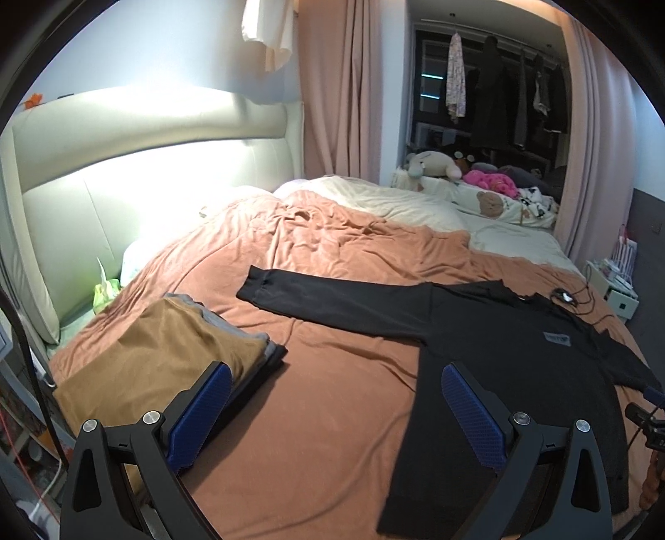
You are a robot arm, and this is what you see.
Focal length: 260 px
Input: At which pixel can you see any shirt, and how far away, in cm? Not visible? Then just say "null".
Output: column 519, row 366, 41 cm
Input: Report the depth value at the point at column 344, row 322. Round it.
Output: 52 cm.
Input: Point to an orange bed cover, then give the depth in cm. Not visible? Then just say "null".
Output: column 332, row 374, 41 cm
